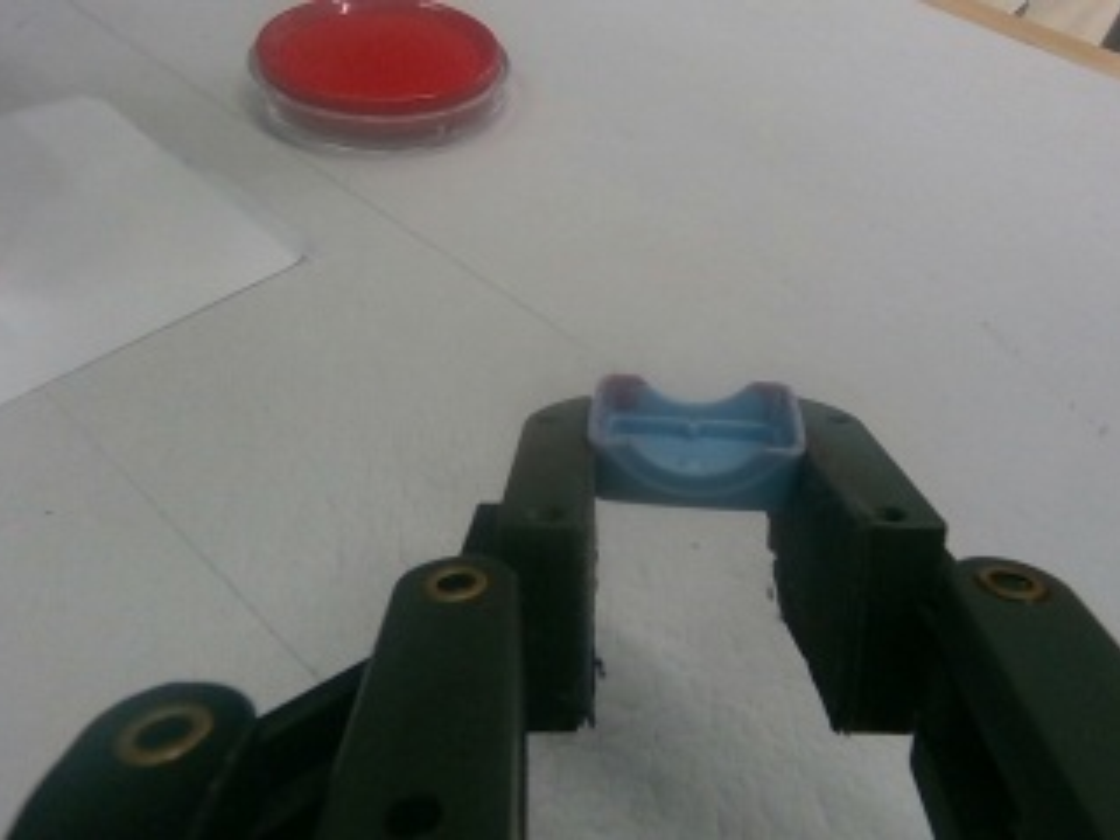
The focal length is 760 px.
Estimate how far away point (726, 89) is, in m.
0.282
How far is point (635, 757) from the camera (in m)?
0.123
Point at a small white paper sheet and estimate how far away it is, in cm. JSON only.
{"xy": [117, 239], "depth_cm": 18.9}
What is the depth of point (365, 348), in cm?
17.6
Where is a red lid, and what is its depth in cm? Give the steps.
Position in the image: (390, 57)
Opposite edges: (257, 57), (502, 57)
Size in the image = 502 − 257 = 245 px
True size ≈ 7.4 cm
Depth = focal length × true size ÷ size in the image = 760 × 7.4 ÷ 245 = 23.0 cm
